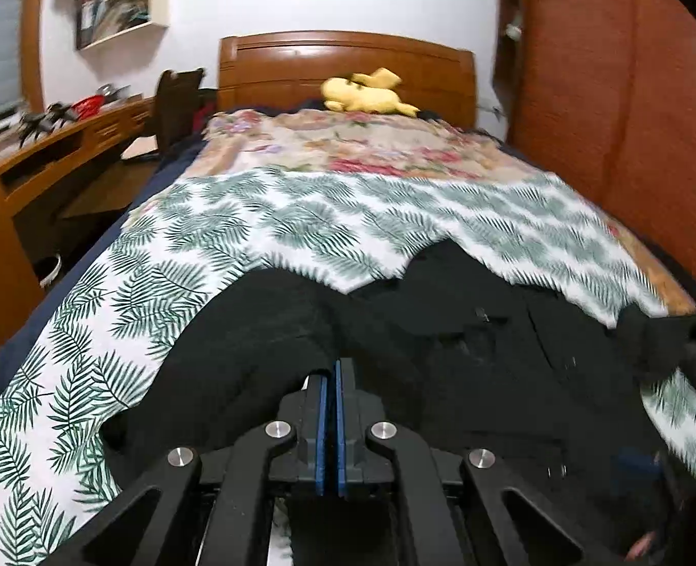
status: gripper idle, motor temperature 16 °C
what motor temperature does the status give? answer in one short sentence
the motor temperature is 16 °C.

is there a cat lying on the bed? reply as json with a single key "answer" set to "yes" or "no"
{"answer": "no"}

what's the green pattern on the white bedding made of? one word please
leaves

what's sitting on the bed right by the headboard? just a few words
a yellow plush toy

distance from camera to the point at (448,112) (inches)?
It's roughly 57.8 inches from the lens.

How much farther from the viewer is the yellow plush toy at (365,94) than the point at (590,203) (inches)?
By about 22.3 inches.

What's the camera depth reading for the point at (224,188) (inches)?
The camera is 25.2 inches from the point at (224,188).

